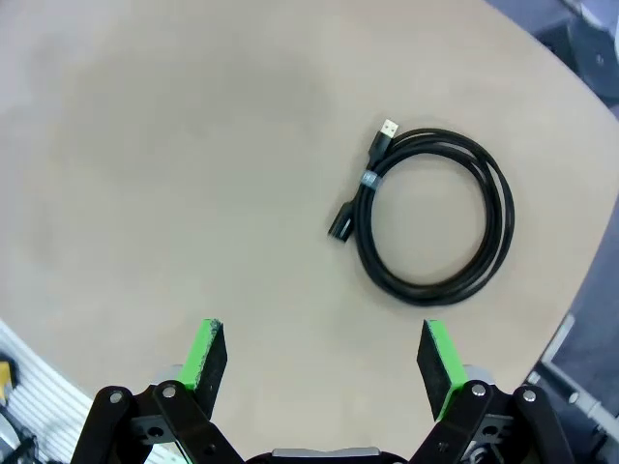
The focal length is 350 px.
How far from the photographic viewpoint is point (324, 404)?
0.321 metres

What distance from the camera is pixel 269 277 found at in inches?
12.05

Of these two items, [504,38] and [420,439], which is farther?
[420,439]

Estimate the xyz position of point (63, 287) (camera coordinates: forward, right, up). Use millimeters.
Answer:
(313, -270, -54)

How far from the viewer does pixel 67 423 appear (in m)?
0.507

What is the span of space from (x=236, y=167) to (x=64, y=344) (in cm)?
29.0

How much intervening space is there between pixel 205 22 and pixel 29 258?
1.058 ft

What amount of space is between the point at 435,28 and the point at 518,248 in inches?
8.95

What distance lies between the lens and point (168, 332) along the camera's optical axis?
12.40 inches

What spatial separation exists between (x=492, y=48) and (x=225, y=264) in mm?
332

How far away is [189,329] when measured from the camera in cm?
31.4

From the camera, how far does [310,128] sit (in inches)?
11.43

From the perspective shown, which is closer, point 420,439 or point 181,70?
point 181,70

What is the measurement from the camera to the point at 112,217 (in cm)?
30.3

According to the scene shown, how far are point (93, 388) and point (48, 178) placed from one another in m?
0.244

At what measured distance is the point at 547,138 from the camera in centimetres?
28.5

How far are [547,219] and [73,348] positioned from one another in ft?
1.741

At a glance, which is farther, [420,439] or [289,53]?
[420,439]

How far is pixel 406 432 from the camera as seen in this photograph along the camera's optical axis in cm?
32.5

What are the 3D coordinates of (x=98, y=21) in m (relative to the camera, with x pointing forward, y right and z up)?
(0.278, -0.232, 0.237)

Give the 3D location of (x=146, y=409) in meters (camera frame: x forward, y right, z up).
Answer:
(0.086, -0.048, -0.050)
